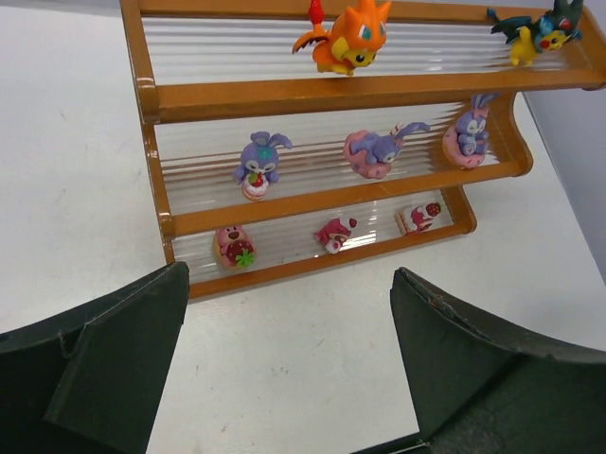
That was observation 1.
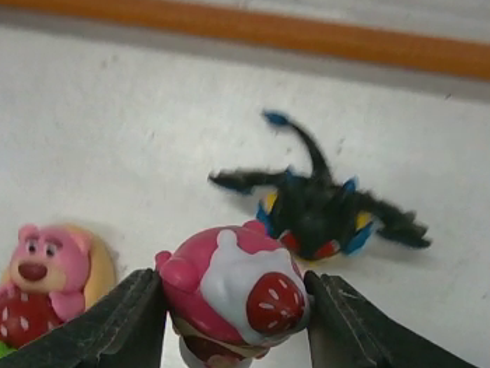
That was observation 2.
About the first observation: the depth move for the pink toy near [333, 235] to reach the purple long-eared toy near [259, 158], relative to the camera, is closer
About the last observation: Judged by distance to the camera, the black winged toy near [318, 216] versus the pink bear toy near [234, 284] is farther.
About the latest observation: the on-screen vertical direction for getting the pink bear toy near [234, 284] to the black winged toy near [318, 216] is up
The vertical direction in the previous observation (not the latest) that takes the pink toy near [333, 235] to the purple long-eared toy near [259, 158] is up.
